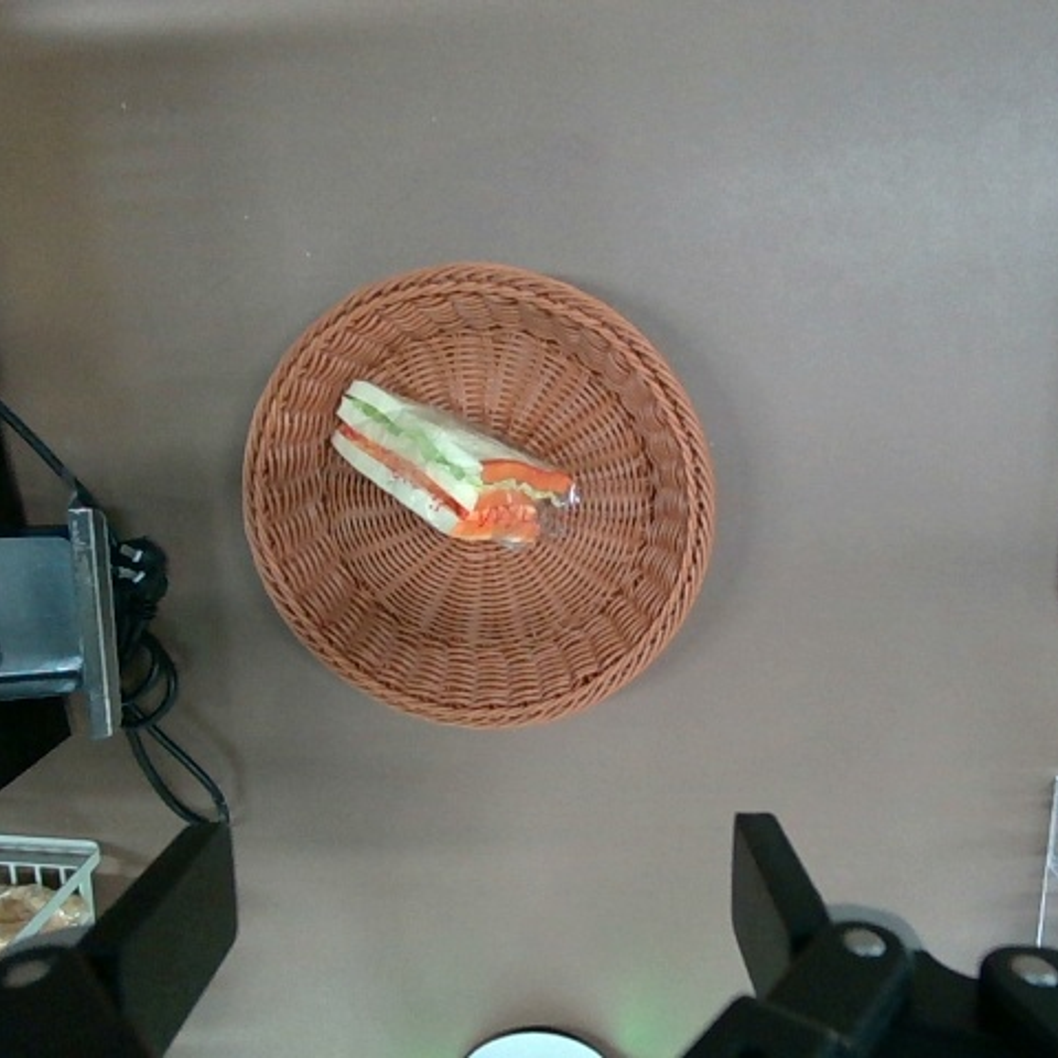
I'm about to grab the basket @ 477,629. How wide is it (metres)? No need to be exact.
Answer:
approximately 0.29 metres
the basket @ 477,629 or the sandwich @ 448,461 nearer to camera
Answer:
the sandwich
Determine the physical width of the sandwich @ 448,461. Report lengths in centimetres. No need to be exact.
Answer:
approximately 6 centimetres
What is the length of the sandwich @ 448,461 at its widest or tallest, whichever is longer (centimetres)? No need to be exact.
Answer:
approximately 15 centimetres
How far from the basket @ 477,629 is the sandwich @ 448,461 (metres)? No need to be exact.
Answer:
approximately 0.13 metres
